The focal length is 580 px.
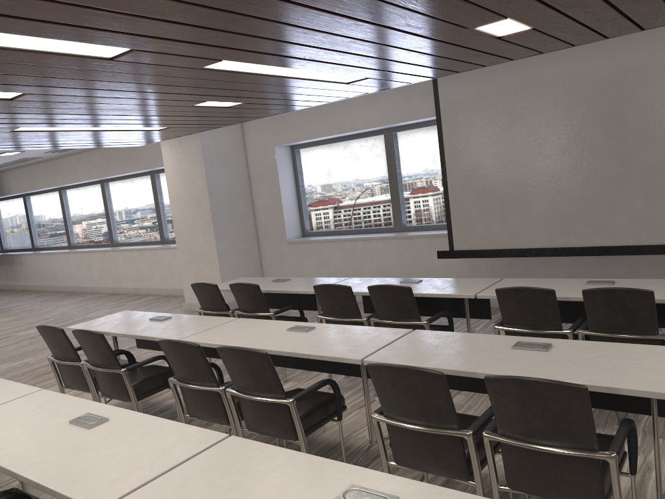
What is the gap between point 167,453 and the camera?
2195 mm

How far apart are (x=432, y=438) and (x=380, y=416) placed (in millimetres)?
260

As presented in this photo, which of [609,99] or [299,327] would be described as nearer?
[299,327]

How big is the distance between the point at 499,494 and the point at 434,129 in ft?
18.7

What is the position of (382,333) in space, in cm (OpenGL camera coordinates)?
(30, -51, -349)

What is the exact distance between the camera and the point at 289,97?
4.85 meters

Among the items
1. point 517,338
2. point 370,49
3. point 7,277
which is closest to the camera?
point 517,338

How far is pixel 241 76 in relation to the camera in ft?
12.2

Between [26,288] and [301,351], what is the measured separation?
1299cm

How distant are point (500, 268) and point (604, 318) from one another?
342 cm

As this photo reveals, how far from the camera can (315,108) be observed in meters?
7.99

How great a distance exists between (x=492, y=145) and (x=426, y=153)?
1686mm

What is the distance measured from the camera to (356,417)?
4.22m

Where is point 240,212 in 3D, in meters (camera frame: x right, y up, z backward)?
(-1.41, 0.56, -8.81)

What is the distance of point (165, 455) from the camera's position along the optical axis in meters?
2.19

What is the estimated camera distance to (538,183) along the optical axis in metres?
5.73

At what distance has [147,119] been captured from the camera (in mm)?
5063

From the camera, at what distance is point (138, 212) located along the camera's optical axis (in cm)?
1157

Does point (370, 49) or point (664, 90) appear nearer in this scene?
point (370, 49)

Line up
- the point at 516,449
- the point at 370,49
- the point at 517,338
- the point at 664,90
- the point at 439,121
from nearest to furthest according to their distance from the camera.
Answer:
1. the point at 516,449
2. the point at 517,338
3. the point at 370,49
4. the point at 664,90
5. the point at 439,121

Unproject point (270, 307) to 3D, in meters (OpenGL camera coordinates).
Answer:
(-0.68, -0.62, -6.29)

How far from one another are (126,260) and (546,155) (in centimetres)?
849

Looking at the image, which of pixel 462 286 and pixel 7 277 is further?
pixel 7 277
